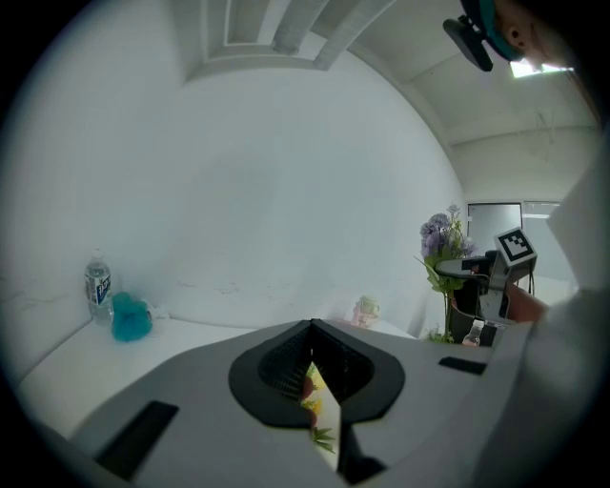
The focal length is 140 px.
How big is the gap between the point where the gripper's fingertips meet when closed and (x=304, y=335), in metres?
0.022

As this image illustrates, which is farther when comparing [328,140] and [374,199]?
[374,199]

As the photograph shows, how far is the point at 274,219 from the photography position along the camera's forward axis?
17.81 inches

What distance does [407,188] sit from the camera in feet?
2.428

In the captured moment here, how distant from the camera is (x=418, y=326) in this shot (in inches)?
40.03

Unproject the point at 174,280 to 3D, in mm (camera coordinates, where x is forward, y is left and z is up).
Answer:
(339, 399, -103)

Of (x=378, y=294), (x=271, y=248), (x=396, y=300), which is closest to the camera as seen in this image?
(x=271, y=248)

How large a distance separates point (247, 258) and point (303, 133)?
1.625 ft

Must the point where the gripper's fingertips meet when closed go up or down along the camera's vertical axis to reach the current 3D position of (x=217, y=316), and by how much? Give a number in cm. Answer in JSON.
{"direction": "down", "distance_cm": 17.6}

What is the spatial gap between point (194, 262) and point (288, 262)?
294 mm

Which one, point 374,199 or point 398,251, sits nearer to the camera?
point 374,199

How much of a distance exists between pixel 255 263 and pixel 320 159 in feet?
1.458

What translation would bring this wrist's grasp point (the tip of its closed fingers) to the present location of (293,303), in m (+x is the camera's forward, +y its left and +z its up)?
(0.393, 0.059, -0.155)

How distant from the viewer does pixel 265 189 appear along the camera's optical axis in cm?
43.1

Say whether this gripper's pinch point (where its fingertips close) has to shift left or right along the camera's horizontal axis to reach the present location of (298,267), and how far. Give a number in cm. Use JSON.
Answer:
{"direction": "left", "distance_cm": 3.7}

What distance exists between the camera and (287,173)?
454 mm

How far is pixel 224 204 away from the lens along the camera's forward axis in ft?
1.266

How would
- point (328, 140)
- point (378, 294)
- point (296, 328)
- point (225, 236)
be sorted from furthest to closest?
1. point (378, 294)
2. point (328, 140)
3. point (225, 236)
4. point (296, 328)

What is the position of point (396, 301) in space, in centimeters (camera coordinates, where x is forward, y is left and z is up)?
(77.7, -54.8, -34.1)

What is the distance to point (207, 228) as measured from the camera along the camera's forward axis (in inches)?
14.65

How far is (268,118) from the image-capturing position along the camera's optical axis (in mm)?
404

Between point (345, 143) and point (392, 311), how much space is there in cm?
95.1

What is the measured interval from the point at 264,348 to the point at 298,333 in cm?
2.8

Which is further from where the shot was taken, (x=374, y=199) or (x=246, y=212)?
(x=374, y=199)

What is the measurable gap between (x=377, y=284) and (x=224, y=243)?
70.4cm

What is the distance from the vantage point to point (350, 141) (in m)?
0.546

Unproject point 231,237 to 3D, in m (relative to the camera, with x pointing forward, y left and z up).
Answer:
(0.403, 0.228, 0.026)
